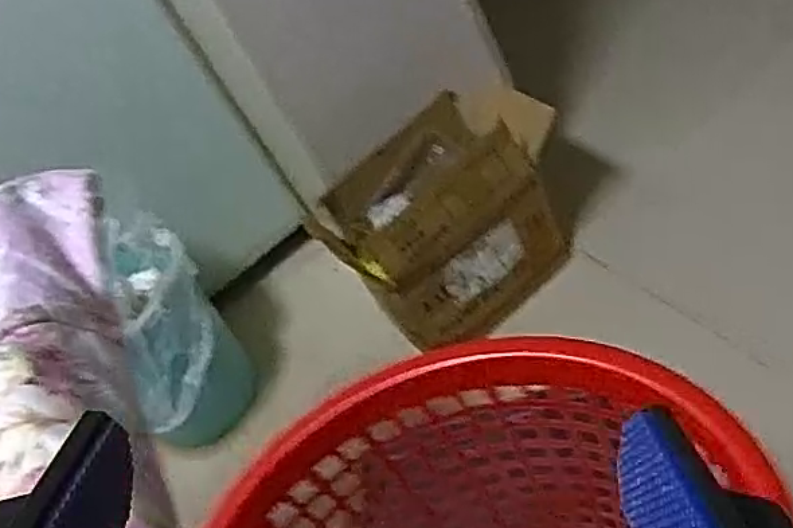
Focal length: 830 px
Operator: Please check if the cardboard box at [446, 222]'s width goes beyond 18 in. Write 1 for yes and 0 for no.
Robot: 0
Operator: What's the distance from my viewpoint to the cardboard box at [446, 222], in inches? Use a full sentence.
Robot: The distance from the camera to the cardboard box at [446, 222] is 42.1 in.
